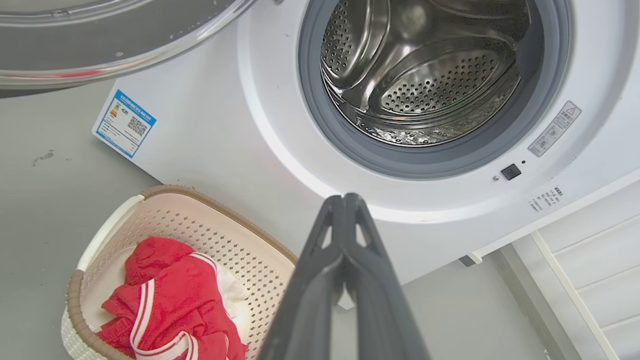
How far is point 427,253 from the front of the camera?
583 millimetres

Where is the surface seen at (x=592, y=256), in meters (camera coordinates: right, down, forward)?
(1.274, 0.361, 1.409)

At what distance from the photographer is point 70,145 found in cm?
57.3

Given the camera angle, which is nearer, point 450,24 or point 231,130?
point 231,130

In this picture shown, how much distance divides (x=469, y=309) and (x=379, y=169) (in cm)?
94.5

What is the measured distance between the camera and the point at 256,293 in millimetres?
597

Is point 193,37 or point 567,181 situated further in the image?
point 567,181

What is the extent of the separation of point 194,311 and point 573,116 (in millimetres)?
576

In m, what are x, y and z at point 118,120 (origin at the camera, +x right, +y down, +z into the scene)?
(-0.318, -0.094, 0.546)

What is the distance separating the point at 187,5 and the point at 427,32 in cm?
58.8

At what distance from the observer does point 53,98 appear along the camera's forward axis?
1.956 ft

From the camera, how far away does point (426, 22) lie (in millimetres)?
712

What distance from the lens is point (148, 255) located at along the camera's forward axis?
49.7 cm

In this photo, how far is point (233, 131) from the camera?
20.17 inches

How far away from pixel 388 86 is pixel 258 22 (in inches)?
17.31

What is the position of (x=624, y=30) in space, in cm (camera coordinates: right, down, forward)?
(34.8, -17.3, 33.7)

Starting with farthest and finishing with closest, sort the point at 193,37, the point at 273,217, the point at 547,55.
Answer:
the point at 273,217, the point at 547,55, the point at 193,37

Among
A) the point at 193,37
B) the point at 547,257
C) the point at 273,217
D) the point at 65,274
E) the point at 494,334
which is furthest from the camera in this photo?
the point at 547,257

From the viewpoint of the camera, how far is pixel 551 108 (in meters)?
0.413

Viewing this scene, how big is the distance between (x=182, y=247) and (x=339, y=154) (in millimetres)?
279

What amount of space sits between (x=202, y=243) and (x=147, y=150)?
17.9cm

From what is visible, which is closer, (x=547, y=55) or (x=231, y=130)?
(x=547, y=55)

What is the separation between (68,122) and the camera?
59.5 cm
